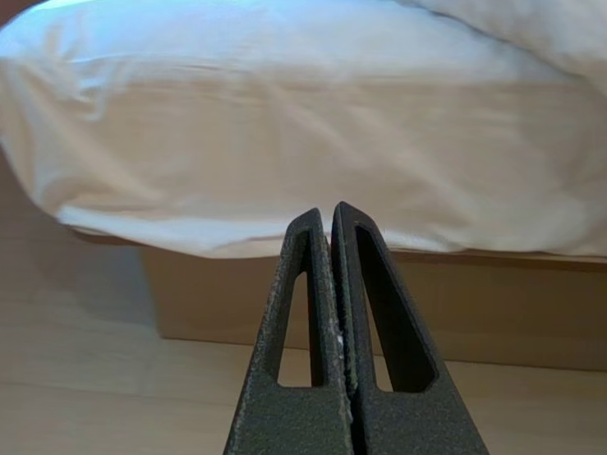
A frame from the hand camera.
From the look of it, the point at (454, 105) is 622 millimetres from the camera.
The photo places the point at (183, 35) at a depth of 662 millimetres.
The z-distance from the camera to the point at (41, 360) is 952 millimetres.
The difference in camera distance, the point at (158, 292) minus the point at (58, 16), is 216 millimetres.
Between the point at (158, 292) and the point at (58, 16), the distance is 454 millimetres.
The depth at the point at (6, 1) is 1815 millimetres.
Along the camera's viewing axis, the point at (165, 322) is 970 millimetres out.
